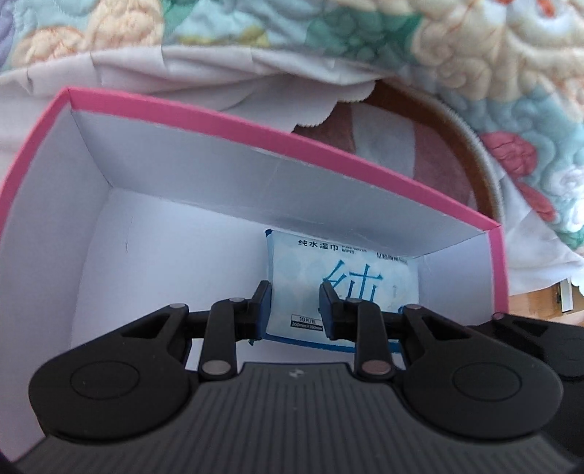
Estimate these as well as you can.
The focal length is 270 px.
Question: Which sits in front relative to the camera, point (x=408, y=158) or point (x=300, y=255)?
Answer: point (x=300, y=255)

Question: What's the depth of point (x=294, y=242) in this frame (centimetres)? Just the number.
Answer: 16

Question: Checking: how far is point (x=261, y=415) from my camera right now (centimetres)? Just the number.
Answer: 4

Question: Please give distance of point (x=431, y=374) from point (x=288, y=237). Give it in centimetres. Just the number.
Answer: 12

Question: Give me the range from the camera to point (x=431, y=374). Give it in centimetres. Just the number.
Answer: 5

Question: How far does the camera sit from point (x=288, y=237) (centimetres)? Just the number.
Answer: 16

Question: What distance is point (x=203, y=128) from the camera at (centimetres)? Just the number.
Answer: 11

